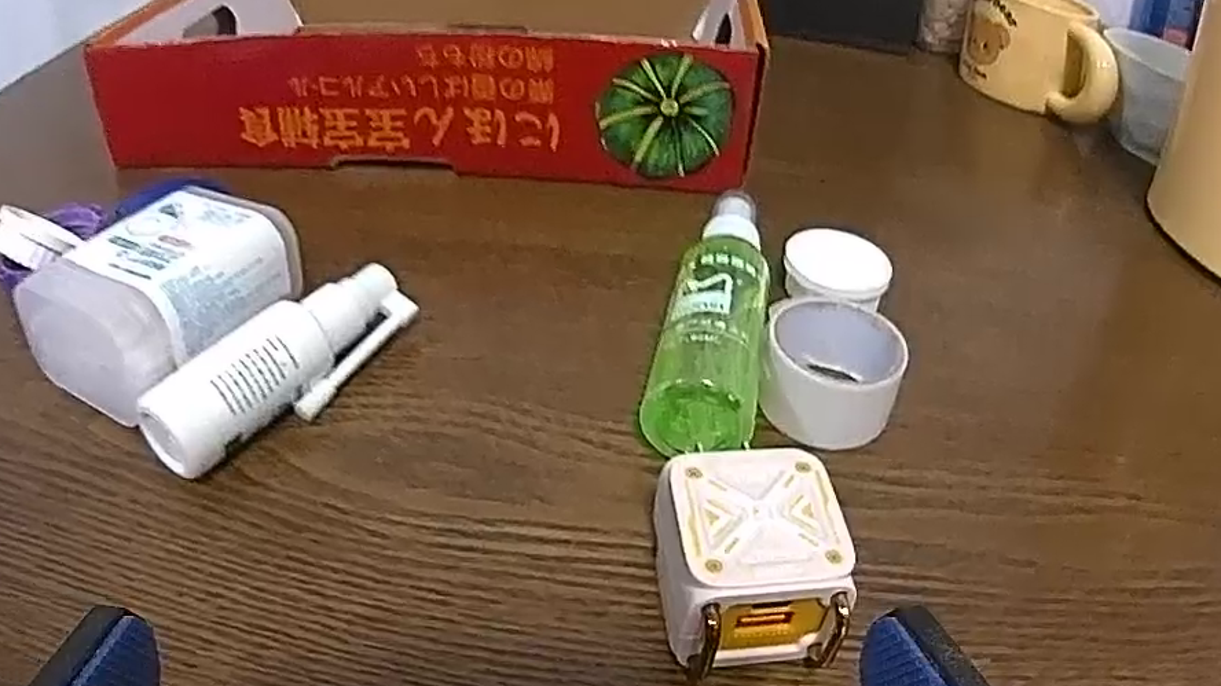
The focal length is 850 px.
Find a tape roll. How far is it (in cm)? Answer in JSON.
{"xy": [810, 382], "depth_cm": 22.8}
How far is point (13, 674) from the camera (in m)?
0.179
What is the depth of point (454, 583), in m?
0.206
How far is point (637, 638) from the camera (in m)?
0.192
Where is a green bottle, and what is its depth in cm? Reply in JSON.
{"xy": [703, 389], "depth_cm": 22.0}
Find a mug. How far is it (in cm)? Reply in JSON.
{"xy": [1040, 54], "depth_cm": 44.4}
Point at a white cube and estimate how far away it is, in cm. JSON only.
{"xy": [748, 525], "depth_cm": 17.7}
